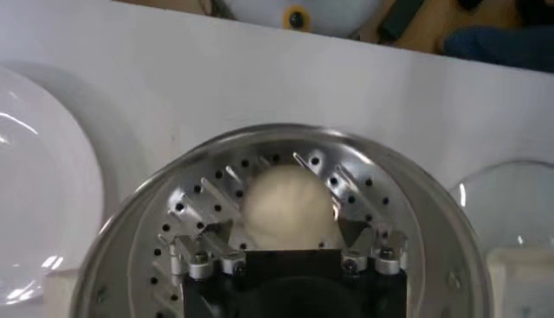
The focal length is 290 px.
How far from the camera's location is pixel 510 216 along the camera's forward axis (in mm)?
437

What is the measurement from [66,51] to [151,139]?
5.96 inches

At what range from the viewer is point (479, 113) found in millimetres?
420

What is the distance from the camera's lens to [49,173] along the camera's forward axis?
1.226 ft

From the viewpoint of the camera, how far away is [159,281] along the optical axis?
25.9 centimetres

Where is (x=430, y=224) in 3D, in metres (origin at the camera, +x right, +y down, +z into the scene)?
(0.129, 0.053, 0.245)

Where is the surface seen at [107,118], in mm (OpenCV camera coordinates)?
(-229, -58, 378)

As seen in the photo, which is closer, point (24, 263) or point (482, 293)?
point (482, 293)

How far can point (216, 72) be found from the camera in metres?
0.383

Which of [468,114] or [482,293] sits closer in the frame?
[482,293]

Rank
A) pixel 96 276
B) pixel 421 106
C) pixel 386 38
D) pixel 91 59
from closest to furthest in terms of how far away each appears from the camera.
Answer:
1. pixel 96 276
2. pixel 91 59
3. pixel 421 106
4. pixel 386 38

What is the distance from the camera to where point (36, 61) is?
36.2 centimetres

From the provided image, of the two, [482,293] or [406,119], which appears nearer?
[482,293]

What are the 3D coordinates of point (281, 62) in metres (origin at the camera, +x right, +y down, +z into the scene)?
(0.002, -0.135, 0.388)

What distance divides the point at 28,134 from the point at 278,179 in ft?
1.133

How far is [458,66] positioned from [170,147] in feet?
1.383

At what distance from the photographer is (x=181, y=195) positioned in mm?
247

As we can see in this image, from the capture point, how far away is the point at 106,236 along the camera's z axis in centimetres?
17.6

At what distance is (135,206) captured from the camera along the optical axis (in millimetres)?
185

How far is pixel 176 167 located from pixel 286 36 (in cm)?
28.2

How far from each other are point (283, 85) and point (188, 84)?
0.127 meters

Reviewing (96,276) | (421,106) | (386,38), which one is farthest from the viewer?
(386,38)

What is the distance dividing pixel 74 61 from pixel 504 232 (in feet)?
2.161
